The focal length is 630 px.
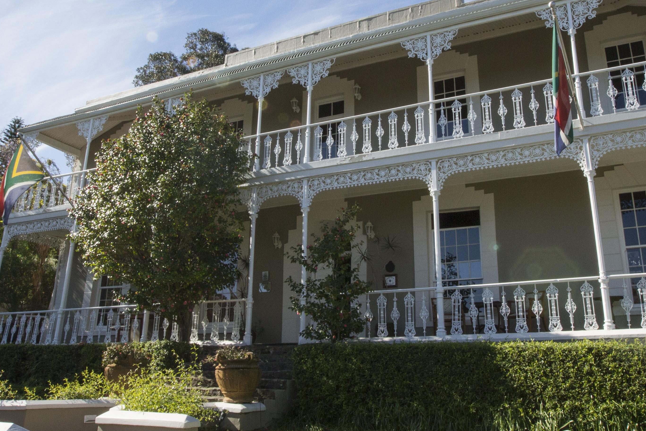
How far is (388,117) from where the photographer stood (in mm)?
13352

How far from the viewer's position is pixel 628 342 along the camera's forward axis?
7737 millimetres

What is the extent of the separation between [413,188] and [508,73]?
298 centimetres

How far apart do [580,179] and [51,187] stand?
471 inches

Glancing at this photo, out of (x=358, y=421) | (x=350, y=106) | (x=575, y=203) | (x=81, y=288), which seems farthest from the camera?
(x=81, y=288)

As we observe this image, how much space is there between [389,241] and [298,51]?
13.6ft

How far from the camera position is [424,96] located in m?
12.9

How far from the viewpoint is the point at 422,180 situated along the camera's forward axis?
1123cm

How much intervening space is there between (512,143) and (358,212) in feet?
11.8

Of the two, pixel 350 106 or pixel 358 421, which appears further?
pixel 350 106

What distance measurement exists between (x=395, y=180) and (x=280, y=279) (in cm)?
388

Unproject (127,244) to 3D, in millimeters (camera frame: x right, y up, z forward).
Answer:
(-3339, -451, 11177)

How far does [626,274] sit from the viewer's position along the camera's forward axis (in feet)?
29.2

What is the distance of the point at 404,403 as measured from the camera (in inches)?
354

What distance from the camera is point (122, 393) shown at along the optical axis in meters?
9.00

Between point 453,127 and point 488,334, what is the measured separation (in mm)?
4101

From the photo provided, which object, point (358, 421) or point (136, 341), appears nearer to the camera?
point (358, 421)

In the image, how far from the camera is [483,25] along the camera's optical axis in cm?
1134

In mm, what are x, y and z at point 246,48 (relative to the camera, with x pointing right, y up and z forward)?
(-1841, 4139, 15290)

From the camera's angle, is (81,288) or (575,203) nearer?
(575,203)

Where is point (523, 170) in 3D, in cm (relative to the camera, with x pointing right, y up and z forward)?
(366, 84, 1129)

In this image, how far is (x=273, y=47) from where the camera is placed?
14735mm

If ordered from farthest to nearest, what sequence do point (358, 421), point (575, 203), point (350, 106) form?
point (350, 106), point (575, 203), point (358, 421)
